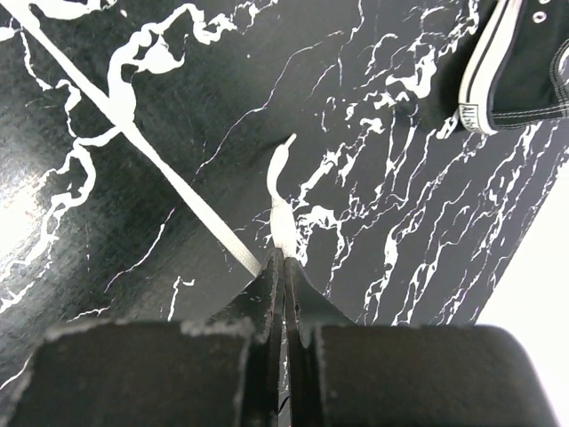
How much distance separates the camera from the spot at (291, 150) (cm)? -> 21.9 centimetres
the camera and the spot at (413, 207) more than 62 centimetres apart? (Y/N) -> N
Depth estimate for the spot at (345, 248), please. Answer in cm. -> 25.9 centimetres
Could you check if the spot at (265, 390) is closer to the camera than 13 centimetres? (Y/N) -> Y
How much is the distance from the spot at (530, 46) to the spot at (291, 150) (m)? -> 0.211 metres
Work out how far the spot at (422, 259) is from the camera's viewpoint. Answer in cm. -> 31.1 centimetres
